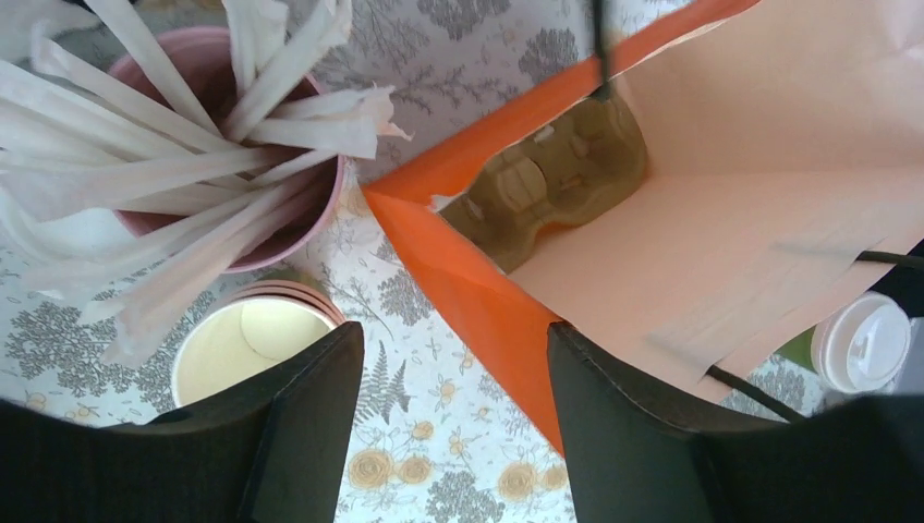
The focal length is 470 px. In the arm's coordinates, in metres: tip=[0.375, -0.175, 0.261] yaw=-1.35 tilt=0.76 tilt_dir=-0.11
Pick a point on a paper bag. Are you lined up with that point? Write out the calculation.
Paper bag: pixel (775, 98)
Where the gripper would land if lowered vertically: (372, 240)
Error right in the image ≈ 0.222 m
Error up in the image ≈ 0.097 m
Image right, in the arm's axes = (cos(yaw), sin(yaw)) = (cos(-1.35), sin(-1.35)) = (0.219, -0.976)
Image up, in the arm's axes = (-sin(yaw), cos(yaw)) = (0.976, 0.219)
Move = error right * image right + error up * image up = 0.222 * (0.219, -0.976) + 0.097 * (0.976, 0.219) = (0.143, -0.195) m
New position = tip + move = (0.375, -0.175) + (0.143, -0.195) = (0.518, -0.370) m
Distance to move = sqrt(0.143^2 + (-0.195)^2) = 0.242 m
Lined up (within 0.02 m)? 0.242 >= 0.02, so no
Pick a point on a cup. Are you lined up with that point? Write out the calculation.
Cup: pixel (854, 345)
Where the gripper would land if lowered vertically: (372, 240)
Error right in the image ≈ 0.380 m
Error up in the image ≈ -0.085 m
Image right, in the arm's axes = (cos(yaw), sin(yaw)) = (cos(-1.35), sin(-1.35)) = (0.219, -0.976)
Image up, in the arm's axes = (-sin(yaw), cos(yaw)) = (0.976, 0.219)
Move = error right * image right + error up * image up = 0.380 * (0.219, -0.976) + (-0.085) * (0.976, 0.219) = (0.000, -0.389) m
New position = tip + move = (0.375, -0.175) + (0.000, -0.389) = (0.375, -0.564) m
Distance to move = sqrt(0.000^2 + (-0.389)^2) = 0.389 m
Lined up (within 0.02 m)? 0.389 >= 0.02, so no
